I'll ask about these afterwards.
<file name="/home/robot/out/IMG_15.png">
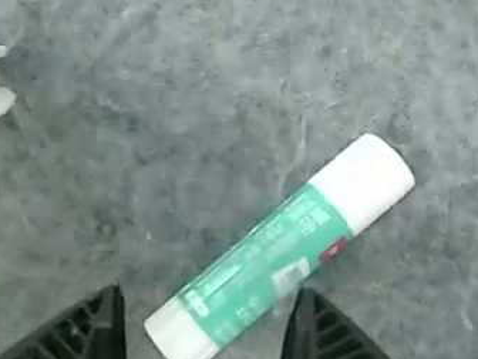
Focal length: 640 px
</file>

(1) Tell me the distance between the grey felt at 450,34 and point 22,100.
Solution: About 13.7 centimeters.
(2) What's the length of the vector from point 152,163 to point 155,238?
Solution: About 2.5 centimeters.
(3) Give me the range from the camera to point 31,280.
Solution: About 19.2 centimeters.
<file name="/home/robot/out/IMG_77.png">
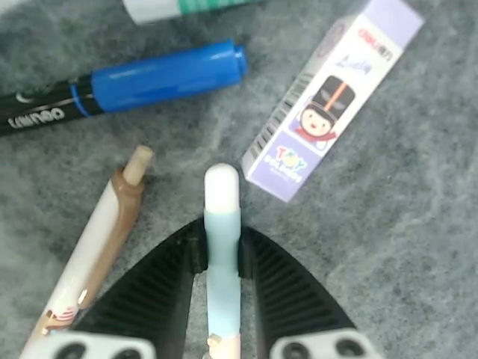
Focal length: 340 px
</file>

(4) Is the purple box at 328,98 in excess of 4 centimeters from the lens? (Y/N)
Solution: Y.
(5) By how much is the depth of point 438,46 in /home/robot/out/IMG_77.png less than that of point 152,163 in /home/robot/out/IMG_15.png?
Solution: 9.8 centimeters.
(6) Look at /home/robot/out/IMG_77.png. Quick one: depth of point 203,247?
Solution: About 11.5 centimeters.
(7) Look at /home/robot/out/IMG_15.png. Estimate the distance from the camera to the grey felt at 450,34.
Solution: About 20.3 centimeters.
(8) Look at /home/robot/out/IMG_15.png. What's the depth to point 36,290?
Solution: About 19.1 centimeters.
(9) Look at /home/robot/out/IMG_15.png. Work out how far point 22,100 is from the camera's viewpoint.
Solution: About 21.2 centimeters.
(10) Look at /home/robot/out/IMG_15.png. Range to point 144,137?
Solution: About 20.3 centimeters.
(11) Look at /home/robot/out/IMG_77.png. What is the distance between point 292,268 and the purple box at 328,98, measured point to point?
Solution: About 5.2 centimeters.
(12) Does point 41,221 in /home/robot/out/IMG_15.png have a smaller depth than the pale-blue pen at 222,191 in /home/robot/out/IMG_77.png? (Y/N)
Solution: N.
